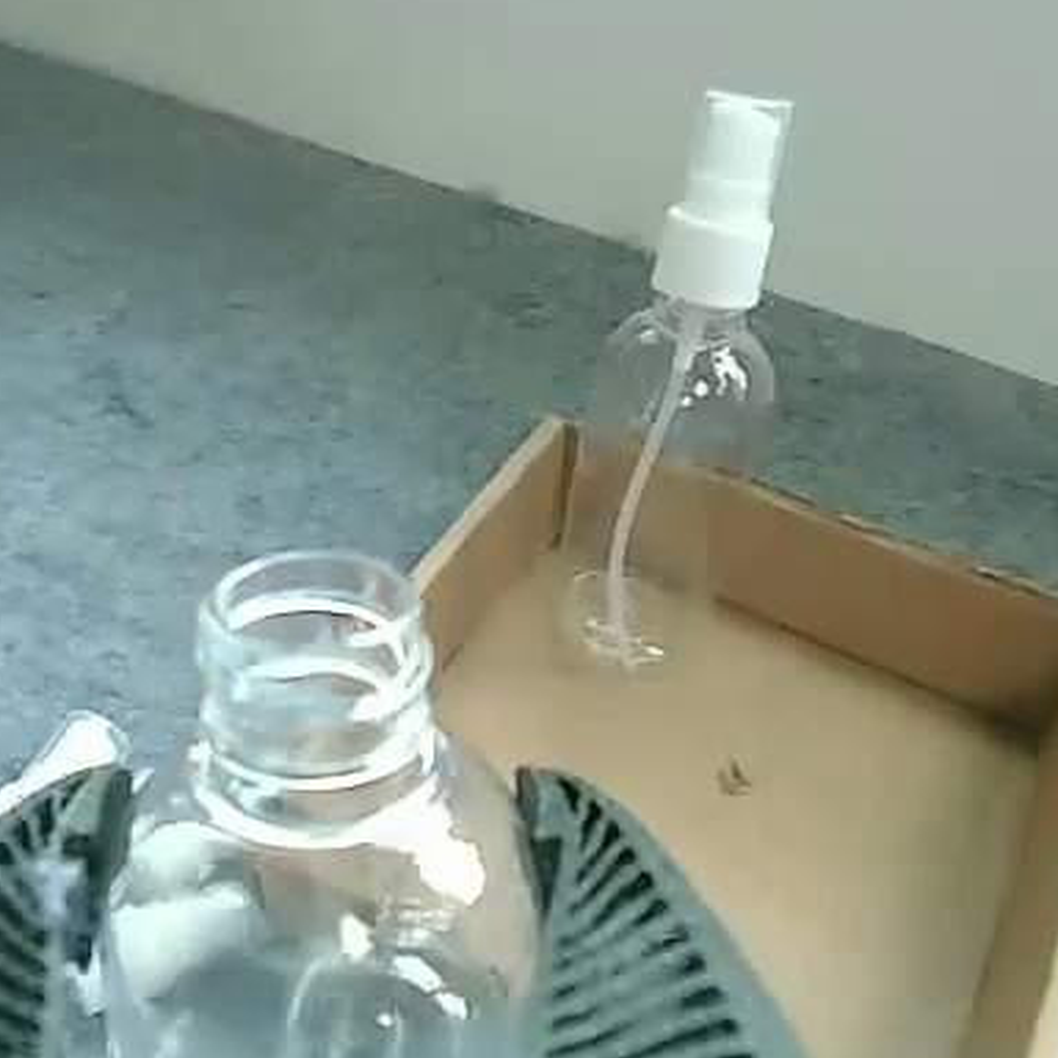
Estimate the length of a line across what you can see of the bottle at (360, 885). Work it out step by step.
Physical size ~ 3.5 cm
Edges: (114, 885), (529, 885)
Apparent size = 529 - 114 = 415 px
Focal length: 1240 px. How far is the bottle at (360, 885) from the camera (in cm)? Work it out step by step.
Depth = focal length * physical size / apparent size = 1240 * 3.5 / 415 = 10.5 cm
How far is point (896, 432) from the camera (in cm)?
40.9
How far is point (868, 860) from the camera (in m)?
0.291
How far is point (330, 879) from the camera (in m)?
0.101
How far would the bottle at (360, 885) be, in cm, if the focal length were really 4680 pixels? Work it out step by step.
Depth = focal length * physical size / apparent size = 4680 * 3.5 / 415 = 39.5 cm
